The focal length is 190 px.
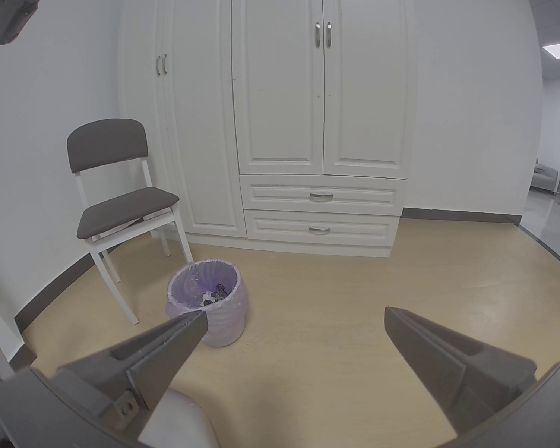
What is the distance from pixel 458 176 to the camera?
113.8 cm

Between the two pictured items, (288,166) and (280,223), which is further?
(280,223)

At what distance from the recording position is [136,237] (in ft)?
4.236

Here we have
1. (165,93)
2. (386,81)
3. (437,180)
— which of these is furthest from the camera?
(437,180)

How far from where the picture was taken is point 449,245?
101.2 cm

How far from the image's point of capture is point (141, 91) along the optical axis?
799mm

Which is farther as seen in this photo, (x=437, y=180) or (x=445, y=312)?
(x=437, y=180)

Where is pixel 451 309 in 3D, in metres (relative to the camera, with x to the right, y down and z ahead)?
(0.729, 0.378, 0.608)

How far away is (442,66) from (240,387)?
2032 millimetres

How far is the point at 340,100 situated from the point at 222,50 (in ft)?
1.890

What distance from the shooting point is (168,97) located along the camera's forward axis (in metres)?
0.799

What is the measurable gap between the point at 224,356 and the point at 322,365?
32.1cm

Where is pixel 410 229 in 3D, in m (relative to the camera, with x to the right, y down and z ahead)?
(0.953, 0.044, 1.240)

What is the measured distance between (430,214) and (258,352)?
1600mm

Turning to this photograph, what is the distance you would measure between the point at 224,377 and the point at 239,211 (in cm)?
75.3

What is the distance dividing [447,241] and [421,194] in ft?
1.411

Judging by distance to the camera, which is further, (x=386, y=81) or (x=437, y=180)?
(x=437, y=180)

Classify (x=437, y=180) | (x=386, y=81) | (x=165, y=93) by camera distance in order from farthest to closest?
(x=437, y=180), (x=165, y=93), (x=386, y=81)

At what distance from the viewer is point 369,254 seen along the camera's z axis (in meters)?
0.985

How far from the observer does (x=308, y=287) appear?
0.846 m

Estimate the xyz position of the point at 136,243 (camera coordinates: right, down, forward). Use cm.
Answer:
(-104.3, 14.5, 122.2)

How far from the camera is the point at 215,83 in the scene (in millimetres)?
735

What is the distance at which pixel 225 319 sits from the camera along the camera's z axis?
49.9 centimetres
